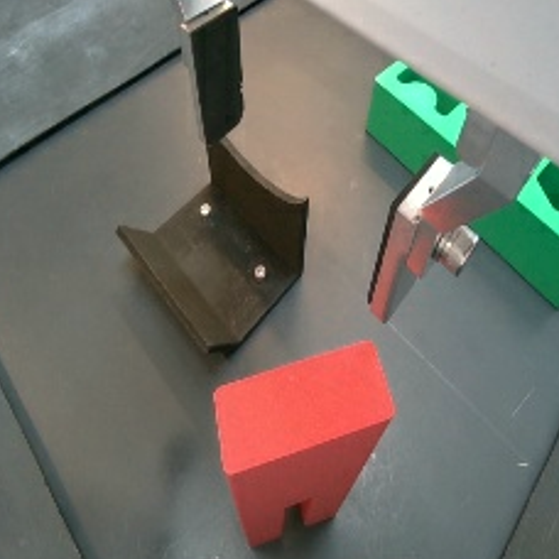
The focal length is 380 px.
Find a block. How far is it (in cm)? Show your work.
Pixel: (302, 435)
Edge pixels: (224, 471), (393, 414)
Size in pixels = sqrt((393 - 224)^2 + (471 - 414)^2) = 178 px
Actual size ≈ 6.2 cm
Distance = focal length * actual size / size in pixels = 380 * 6.2 / 178 = 13.2 cm
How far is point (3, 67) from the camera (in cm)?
39.9
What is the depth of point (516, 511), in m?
0.262
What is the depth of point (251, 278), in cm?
33.5
